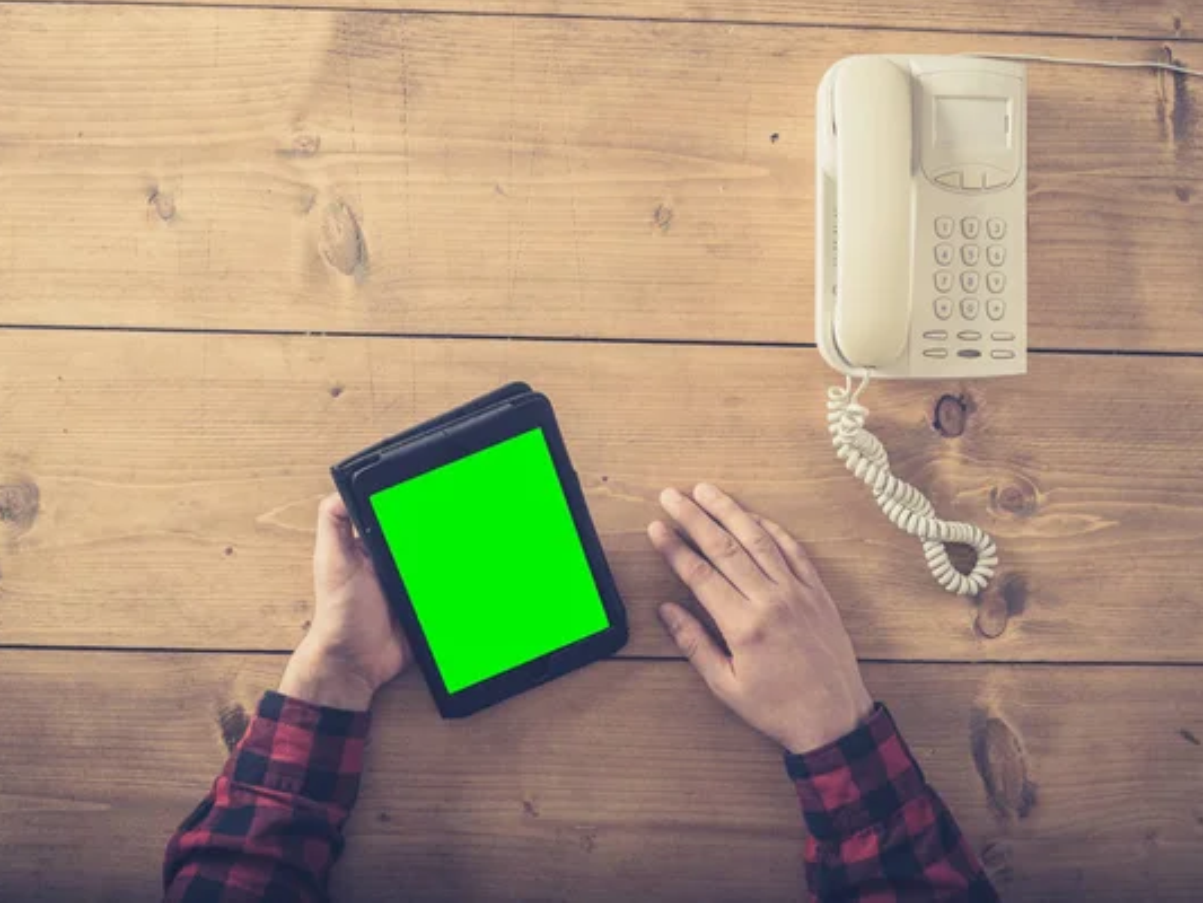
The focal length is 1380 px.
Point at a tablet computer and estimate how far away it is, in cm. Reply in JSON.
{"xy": [486, 549], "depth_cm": 87.4}
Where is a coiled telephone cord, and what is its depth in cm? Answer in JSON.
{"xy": [906, 497], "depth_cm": 90.3}
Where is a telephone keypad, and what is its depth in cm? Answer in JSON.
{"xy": [967, 287], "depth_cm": 89.3}
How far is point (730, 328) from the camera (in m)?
0.923
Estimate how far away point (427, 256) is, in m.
0.916
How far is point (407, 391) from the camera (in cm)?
91.4
